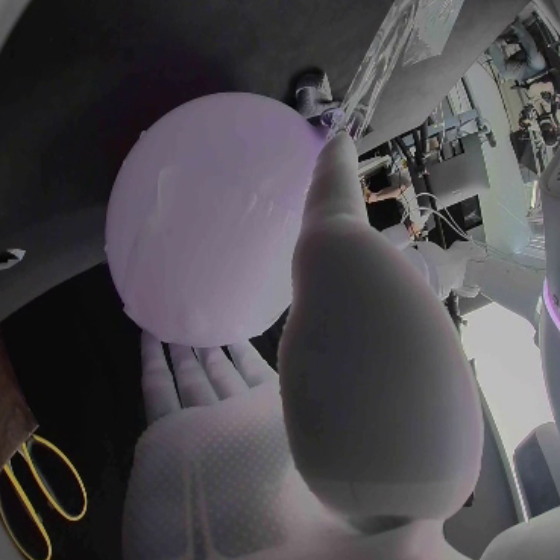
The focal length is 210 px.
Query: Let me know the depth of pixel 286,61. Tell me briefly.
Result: The depth is 123 mm.
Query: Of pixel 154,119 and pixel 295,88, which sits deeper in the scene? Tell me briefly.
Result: Pixel 295,88 is the farther one.
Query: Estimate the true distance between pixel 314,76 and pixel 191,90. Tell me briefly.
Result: I'd say 103 mm.
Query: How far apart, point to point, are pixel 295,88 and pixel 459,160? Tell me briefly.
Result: It comes to 1503 mm.
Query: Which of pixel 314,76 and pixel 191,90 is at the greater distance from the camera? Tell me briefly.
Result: Pixel 314,76, by depth.
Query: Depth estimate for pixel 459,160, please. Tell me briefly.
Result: Maybe 948 mm.
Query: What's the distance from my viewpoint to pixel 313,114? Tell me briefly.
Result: Roughly 189 mm from the viewpoint.
